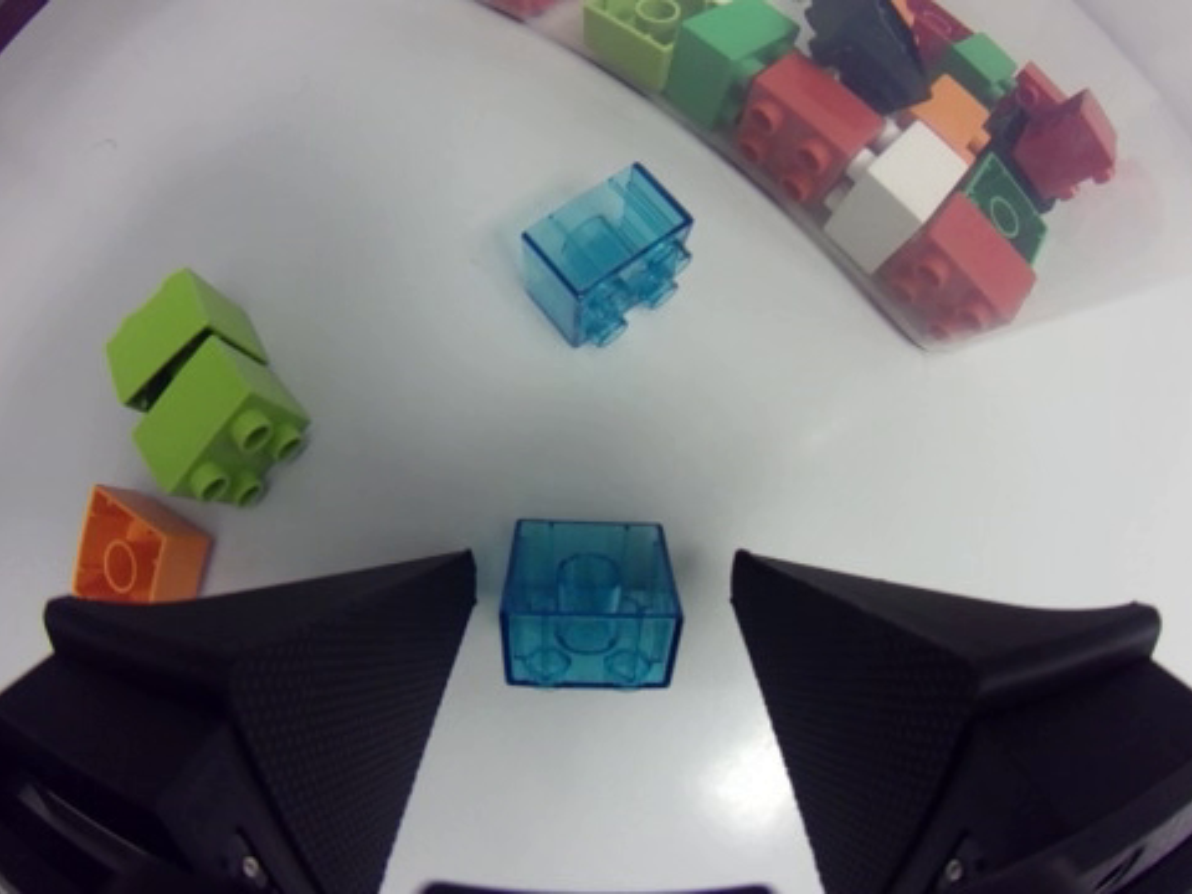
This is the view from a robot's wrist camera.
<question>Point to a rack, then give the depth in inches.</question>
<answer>Rack not found.</answer>
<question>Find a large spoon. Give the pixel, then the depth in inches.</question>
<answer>Not in frame.</answer>
<question>At which pixel can you see a smooth white table, and how far away, in inches?</question>
<answer>(x=1081, y=495), 5.5 in</answer>
<question>Find a translucent blue brick. Give the pixel, then the depth in inches.</question>
<answer>(x=592, y=594), 4.0 in</answer>
